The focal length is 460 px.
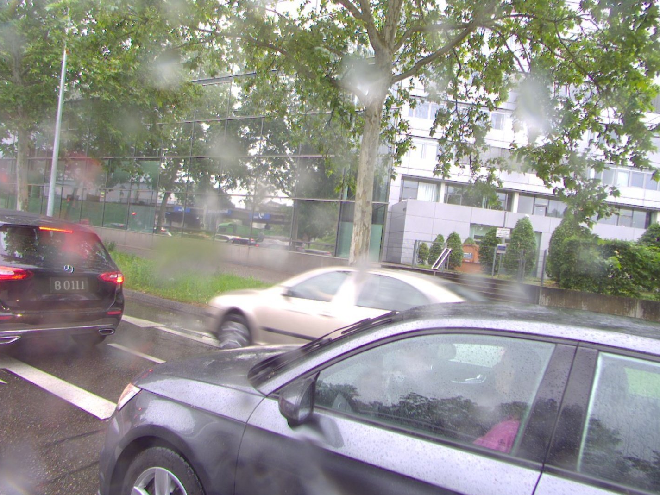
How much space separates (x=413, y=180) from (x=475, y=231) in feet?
29.5

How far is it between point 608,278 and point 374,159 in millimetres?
10459

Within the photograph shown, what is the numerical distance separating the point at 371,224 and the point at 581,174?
161 inches

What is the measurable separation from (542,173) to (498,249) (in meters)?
13.2

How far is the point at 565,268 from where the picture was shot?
15917mm

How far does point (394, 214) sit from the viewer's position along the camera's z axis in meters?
42.4

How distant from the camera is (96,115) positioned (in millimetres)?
17159

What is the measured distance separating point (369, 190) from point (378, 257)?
9.87 metres

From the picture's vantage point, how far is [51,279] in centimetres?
470

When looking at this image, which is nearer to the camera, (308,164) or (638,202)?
(308,164)

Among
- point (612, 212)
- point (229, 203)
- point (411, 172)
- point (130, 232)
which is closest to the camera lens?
point (612, 212)

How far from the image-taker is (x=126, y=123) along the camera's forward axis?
56.0ft

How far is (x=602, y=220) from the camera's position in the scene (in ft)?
27.9

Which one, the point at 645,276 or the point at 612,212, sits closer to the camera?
the point at 612,212

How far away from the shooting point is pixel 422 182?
149 feet

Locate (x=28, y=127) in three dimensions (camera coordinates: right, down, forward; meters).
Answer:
(-11.35, -4.35, 17.33)

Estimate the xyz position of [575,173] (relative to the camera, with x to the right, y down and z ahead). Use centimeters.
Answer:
(456, -132, 855)

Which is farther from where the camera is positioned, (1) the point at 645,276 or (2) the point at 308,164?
(2) the point at 308,164

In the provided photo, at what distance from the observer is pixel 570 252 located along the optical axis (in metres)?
16.0

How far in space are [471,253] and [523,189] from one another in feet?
52.8

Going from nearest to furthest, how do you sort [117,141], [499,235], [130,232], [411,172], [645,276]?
[645,276], [117,141], [499,235], [130,232], [411,172]

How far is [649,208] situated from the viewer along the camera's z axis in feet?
150

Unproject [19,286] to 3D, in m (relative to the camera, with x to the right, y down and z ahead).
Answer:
(-3.07, 0.37, 4.51)
